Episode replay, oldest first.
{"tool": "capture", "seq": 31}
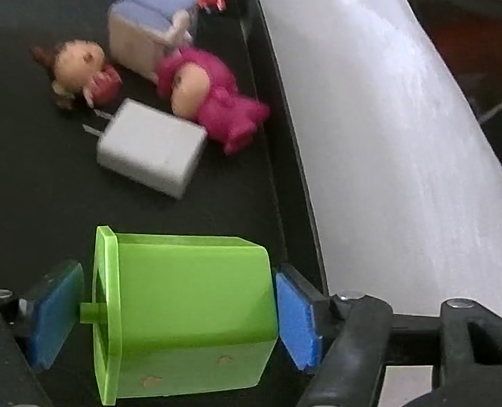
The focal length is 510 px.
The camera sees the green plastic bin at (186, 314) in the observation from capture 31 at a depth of five inches.
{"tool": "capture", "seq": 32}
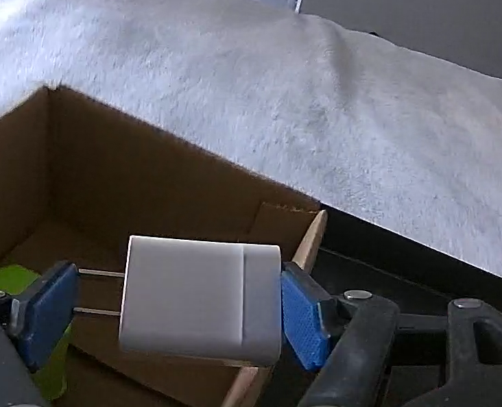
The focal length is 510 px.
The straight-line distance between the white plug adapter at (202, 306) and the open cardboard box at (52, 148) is six inches.
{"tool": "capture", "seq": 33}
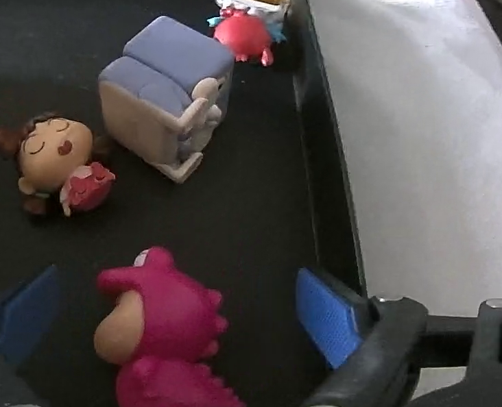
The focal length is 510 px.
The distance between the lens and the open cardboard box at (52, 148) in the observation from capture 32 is ten inches.
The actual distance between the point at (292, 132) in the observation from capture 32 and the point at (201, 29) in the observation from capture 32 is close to seven inches.
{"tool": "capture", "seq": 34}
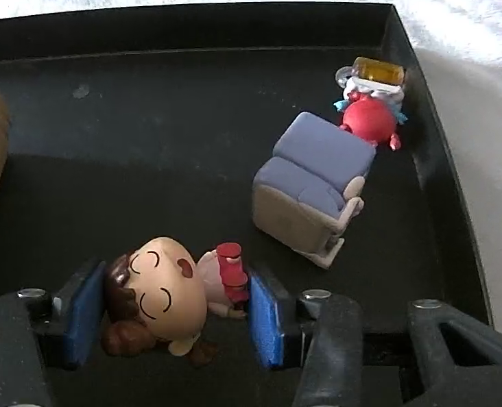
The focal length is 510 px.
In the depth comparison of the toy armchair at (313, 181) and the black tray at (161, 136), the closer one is the toy armchair.
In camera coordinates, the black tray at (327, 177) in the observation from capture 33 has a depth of seven inches.
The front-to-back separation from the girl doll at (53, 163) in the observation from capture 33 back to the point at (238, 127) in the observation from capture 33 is two inches.
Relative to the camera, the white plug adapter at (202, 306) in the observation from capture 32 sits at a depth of five inches.
